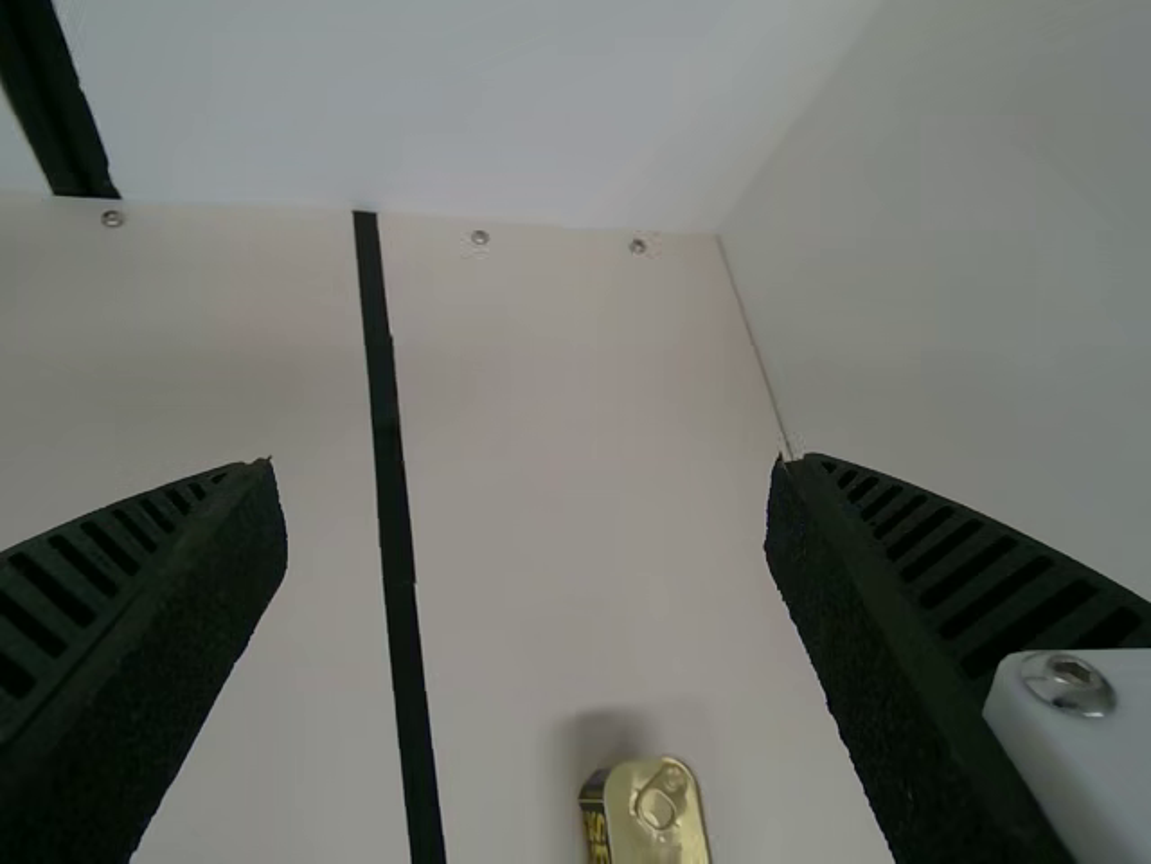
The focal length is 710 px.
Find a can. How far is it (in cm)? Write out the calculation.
Position in the image: (641, 809)
Opposite edges: (582, 824), (700, 807)
Size in the image = √((700 - 582)² + (824 - 807)²) = 119 px
Physical size ≈ 6.5 cm
Distance from the camera = focal length × physical size / size in the image = 710 × 6.5 / 119 = 38.8 cm
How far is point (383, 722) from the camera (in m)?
0.394
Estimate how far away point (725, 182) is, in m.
0.598
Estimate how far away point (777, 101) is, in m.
0.530
